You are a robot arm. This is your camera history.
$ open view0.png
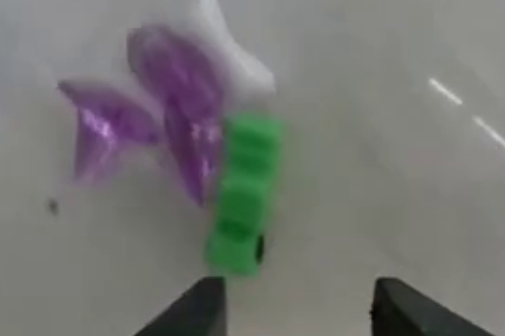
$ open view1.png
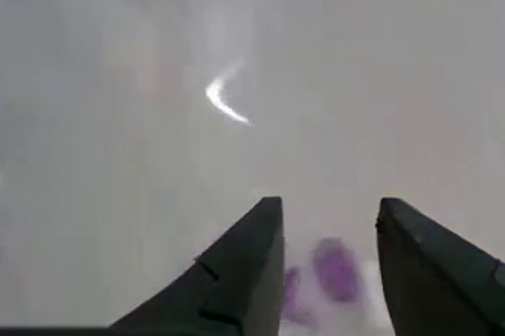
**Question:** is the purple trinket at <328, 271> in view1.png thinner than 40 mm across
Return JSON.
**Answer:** {"result": true}

